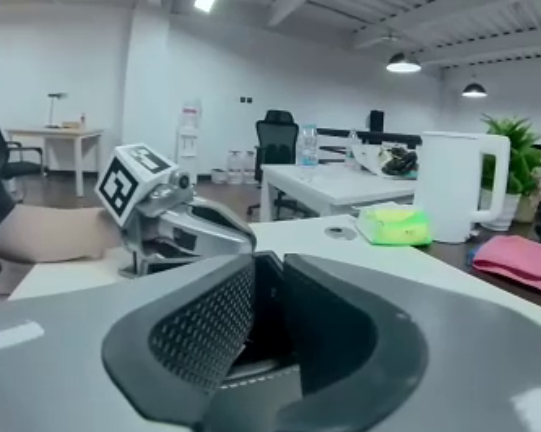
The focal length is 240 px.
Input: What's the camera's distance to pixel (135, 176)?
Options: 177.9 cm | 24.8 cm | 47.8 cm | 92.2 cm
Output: 24.8 cm
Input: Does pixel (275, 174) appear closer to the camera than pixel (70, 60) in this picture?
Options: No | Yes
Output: Yes
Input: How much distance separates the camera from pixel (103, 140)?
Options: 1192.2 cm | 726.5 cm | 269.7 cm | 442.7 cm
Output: 269.7 cm
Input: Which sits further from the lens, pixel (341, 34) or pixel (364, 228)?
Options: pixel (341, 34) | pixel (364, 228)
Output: pixel (341, 34)
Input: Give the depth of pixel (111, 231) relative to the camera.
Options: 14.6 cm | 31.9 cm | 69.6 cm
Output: 31.9 cm
